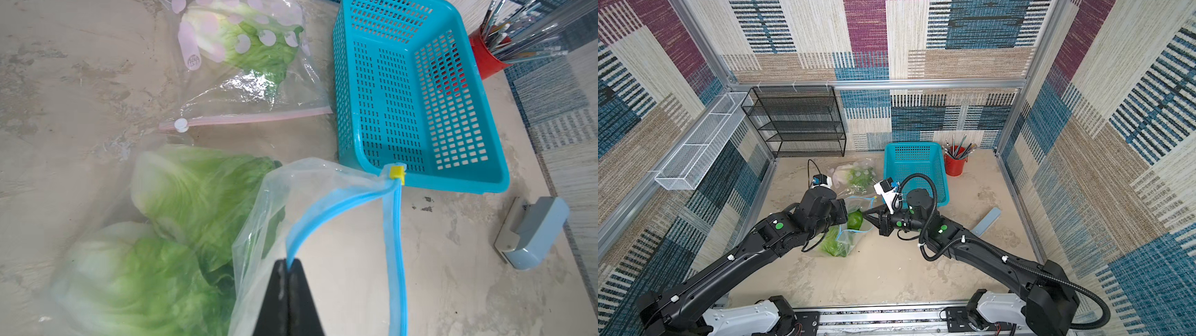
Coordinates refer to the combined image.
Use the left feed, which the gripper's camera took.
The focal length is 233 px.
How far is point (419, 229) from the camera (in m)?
0.39
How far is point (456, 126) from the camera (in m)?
0.42
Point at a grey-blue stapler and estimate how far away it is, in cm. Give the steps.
Location: (528, 233)
Endpoints: (514, 267), (546, 196)
Apparent size = √((546 - 514)² + (267 - 196)²) = 78 px
Actual size ≈ 14.4 cm
Depth = focal length · actual size / apparent size = 233 · 14.4 / 78 = 43.0 cm
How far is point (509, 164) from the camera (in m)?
0.52
